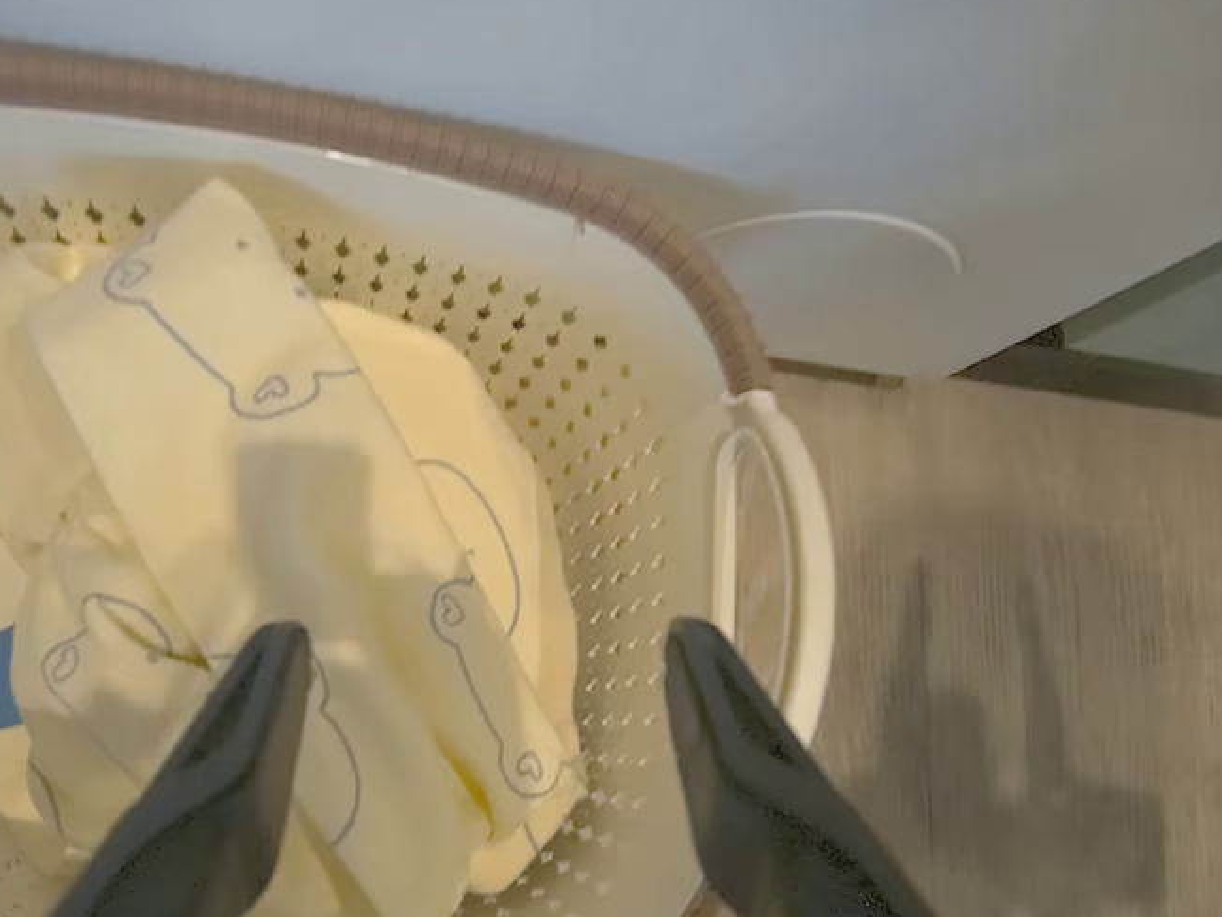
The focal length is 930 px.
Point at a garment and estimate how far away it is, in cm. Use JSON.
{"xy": [247, 461], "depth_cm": 24.7}
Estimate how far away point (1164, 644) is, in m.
0.452
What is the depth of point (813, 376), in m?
0.433
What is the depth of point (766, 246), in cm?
30.4
